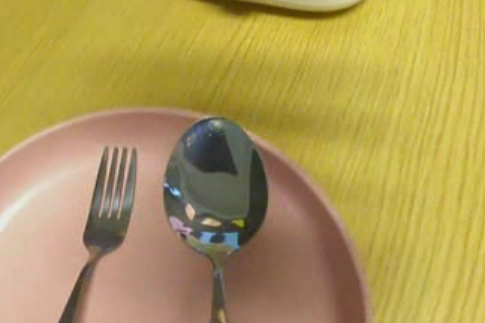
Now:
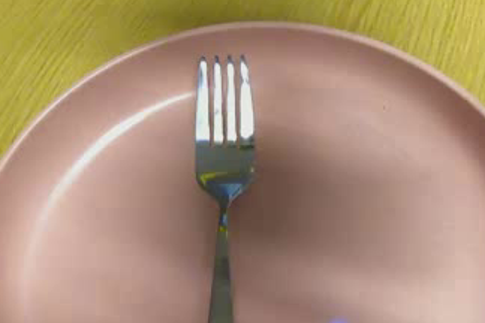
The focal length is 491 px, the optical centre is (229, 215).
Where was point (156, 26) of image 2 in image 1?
[58, 111]
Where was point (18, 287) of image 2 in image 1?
out of view
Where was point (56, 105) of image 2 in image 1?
out of view
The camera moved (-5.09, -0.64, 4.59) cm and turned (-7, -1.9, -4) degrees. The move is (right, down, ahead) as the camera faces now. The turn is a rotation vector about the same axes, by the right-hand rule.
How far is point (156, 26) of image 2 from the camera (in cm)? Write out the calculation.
In image 1: (58, 111)
Lens distortion: too large to triangulate
Depth ≈ 21.2 cm
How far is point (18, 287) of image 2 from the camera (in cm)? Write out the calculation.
In image 1: out of view, so can't triangulate
Depth ≈ 16.5 cm
